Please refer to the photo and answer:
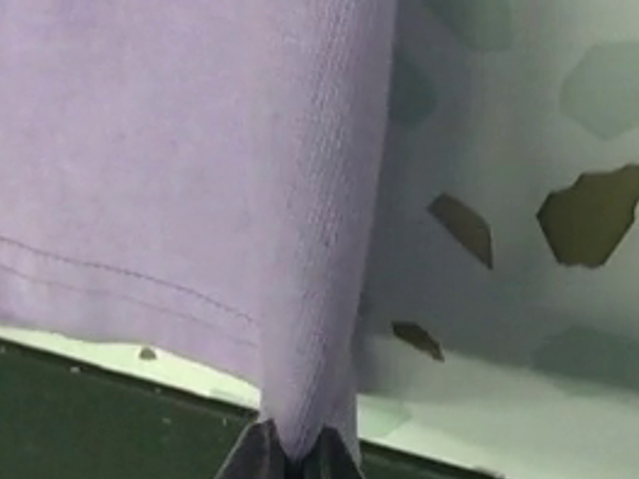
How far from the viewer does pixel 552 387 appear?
0.502 ft

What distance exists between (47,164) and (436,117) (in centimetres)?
8.0

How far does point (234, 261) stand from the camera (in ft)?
0.548

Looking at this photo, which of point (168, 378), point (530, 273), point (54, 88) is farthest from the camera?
point (168, 378)

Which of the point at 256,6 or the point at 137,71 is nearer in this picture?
the point at 256,6

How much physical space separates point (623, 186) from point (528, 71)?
1.9 cm

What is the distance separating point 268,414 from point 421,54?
0.182ft

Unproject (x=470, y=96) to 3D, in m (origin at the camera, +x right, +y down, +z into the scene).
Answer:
(0.020, -0.018, 0.127)

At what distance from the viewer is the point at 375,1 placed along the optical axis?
11.3cm

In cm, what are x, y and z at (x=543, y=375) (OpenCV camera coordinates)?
(3.6, 2.2, 15.2)

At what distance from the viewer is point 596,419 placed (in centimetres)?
15.2

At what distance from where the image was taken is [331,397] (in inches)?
5.34

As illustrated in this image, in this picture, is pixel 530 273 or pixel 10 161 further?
pixel 10 161

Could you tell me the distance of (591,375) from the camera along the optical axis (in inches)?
5.78

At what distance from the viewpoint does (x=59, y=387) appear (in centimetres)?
24.5

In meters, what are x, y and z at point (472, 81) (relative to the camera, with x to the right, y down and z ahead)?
(0.020, -0.020, 0.125)

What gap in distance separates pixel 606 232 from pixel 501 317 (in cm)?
2.6

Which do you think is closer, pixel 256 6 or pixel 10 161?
pixel 256 6

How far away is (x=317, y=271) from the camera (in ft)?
0.418

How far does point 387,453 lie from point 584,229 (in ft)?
0.252

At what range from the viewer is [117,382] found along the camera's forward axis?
0.750 ft

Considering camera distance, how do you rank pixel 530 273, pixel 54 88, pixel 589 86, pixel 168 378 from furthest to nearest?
1. pixel 168 378
2. pixel 54 88
3. pixel 530 273
4. pixel 589 86

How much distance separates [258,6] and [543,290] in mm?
58
